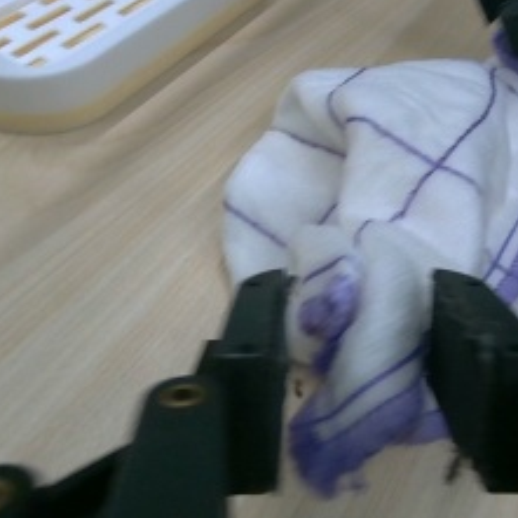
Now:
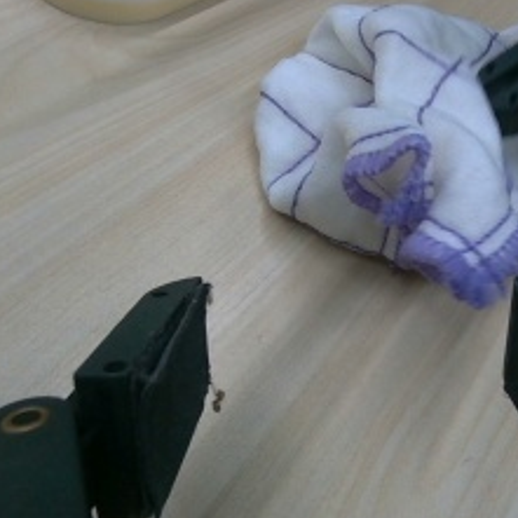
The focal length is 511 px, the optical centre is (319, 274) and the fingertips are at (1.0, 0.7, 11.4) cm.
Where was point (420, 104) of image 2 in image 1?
[386, 218]
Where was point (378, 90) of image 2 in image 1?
[340, 203]
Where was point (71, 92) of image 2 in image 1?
[9, 235]
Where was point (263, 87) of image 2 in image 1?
[226, 197]
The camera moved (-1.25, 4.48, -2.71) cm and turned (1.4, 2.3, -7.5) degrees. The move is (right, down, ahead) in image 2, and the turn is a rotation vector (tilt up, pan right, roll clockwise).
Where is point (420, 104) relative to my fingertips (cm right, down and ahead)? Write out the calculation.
In image 1: (386, 218)
Lens distortion: small
Without the rotation = (386, 218) rotated by (-1.4, -2.3, 7.5) degrees = (371, 239)
Disparity in y = 239 - 104 = 135 px
Pixels from centre = 239 - 274 = -35 px
Depth = (focal length * move down - pixels from centre * move ahead) / disparity = (511 * 4.48 - (-35) * (-2.71)) / 135 = (2289.28 - 94.85) / 135 = 2194.43 / 135 = 16.3 cm
Right of the camera = (x - centre x) * depth / focal length = (420 - 319) * 16.3 / 511 = 3.2 cm
Down from the camera = (y - centre y) * depth / focal length = (104 - 274) * 16.3 / 511 = -5.4 cm
Offset = (right, down, depth) - fingertips = (3.2, -5.4, 16.3) - (1.0, 0.7, 11.4) = (2.2, -6.1, 4.9) cm
Between the fingers? no
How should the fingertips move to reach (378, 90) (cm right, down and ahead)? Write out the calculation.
In image 1: (340, 203)
Lens distortion: small
Without the rotation = (340, 203) rotated by (-1.4, -2.3, 7.5) degrees = (328, 218)
Disparity in y = 218 - 90 = 128 px
Pixels from centre = 218 - 274 = -56 px
Depth = (focal length * move down - pixels from centre * move ahead) / disparity = (511 * 4.48 - (-56) * (-2.71)) / 128 = (2289.28 - 151.76) / 128 = 2137.52 / 128 = 16.7 cm
Right of the camera = (x - centre x) * depth / focal length = (378 - 319) * 16.7 / 511 = 1.9 cm
Down from the camera = (y - centre y) * depth / focal length = (90 - 274) * 16.7 / 511 = -6.0 cm
Offset = (right, down, depth) - fingertips = (1.9, -6.0, 16.7) - (1.0, 0.7, 11.4) = (0.9, -6.7, 5.3) cm
Between the fingers? no
